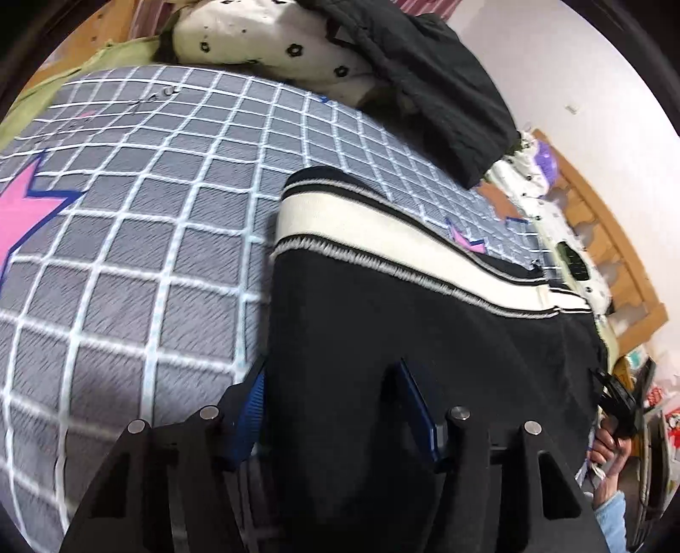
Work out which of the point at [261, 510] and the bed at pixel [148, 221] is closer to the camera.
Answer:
In the depth comparison of the point at [261, 510] and the bed at pixel [148, 221], the closer one is the point at [261, 510].
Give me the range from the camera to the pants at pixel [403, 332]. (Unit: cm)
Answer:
The depth of the pants at pixel [403, 332] is 12.5cm.
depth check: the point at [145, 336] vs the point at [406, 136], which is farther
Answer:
Of the point at [145, 336] and the point at [406, 136], the one with the larger depth is the point at [406, 136].
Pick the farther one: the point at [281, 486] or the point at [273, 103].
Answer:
When the point at [281, 486] and the point at [273, 103] are compared by camera distance, the farther is the point at [273, 103].
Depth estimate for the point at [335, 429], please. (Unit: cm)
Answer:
The camera depth at the point at [335, 429] is 9.0cm.
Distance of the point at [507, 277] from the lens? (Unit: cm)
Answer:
From where the picture was taken, the point at [507, 277] is about 21.0cm away.
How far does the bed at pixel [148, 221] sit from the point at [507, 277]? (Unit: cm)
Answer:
The straight-line distance between the point at [507, 277] and the bed at pixel [148, 221] is 28.7cm.
